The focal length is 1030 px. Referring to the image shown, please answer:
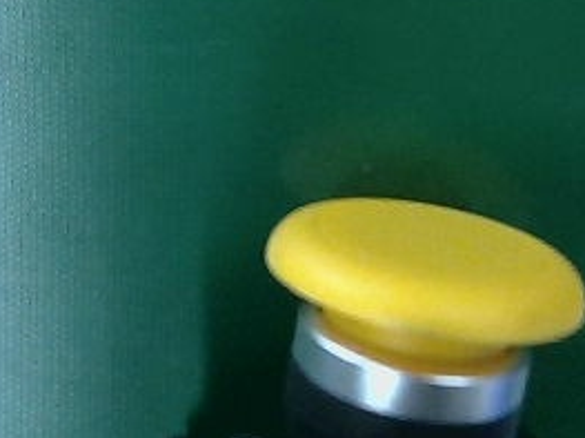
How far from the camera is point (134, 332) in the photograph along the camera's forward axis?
15.6cm

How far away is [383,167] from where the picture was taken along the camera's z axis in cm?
14.9

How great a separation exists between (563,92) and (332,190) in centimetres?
3.6

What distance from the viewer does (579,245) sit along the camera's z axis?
15.1 centimetres

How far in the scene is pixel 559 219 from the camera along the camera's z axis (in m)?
0.150

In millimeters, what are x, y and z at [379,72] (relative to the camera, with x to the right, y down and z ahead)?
(12, -21, 146)

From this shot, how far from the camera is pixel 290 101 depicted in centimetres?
14.8

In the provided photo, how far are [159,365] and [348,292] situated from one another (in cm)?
4.3

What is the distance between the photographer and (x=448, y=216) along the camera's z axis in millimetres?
140

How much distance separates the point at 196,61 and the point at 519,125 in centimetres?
4.7

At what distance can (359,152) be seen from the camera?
14.9 cm

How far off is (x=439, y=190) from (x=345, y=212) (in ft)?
0.061

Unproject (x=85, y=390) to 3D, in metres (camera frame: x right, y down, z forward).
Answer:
(-0.031, 0.026, 0.158)

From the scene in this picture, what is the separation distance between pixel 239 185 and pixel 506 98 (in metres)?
0.040

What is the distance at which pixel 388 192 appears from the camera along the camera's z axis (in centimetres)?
15.0

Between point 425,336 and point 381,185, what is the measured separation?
0.104ft

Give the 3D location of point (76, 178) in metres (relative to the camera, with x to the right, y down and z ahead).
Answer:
(-0.032, -0.006, 0.152)

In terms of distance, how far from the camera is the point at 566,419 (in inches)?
6.16
